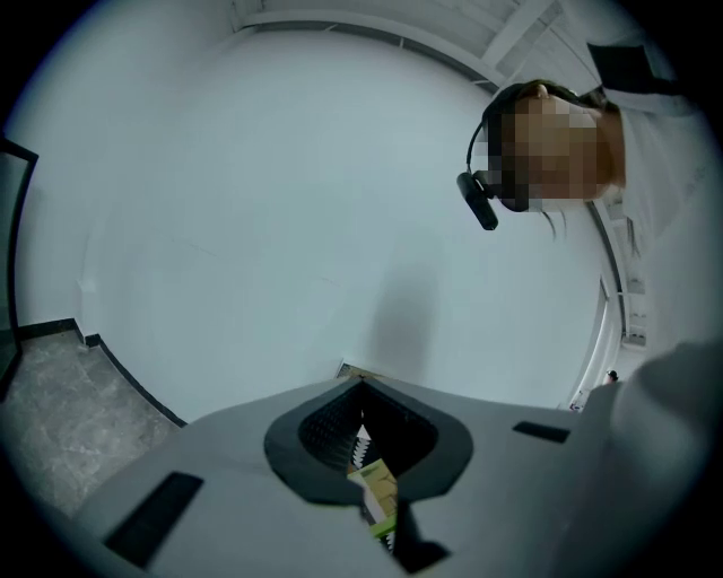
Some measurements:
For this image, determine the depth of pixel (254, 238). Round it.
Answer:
The camera is 49 cm from pixel (254, 238).
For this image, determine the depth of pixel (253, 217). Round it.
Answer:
The camera is 48 cm from pixel (253, 217).
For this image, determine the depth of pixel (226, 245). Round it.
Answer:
The camera is 47 cm from pixel (226, 245).
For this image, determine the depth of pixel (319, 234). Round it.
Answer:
The camera is 51 cm from pixel (319, 234).
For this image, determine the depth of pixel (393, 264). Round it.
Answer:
The camera is 55 cm from pixel (393, 264).
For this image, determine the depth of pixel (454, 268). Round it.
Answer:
The camera is 58 cm from pixel (454, 268).
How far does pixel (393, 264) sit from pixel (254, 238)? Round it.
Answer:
It comes to 46 cm.
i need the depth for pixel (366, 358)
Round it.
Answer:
Close to 55 cm.
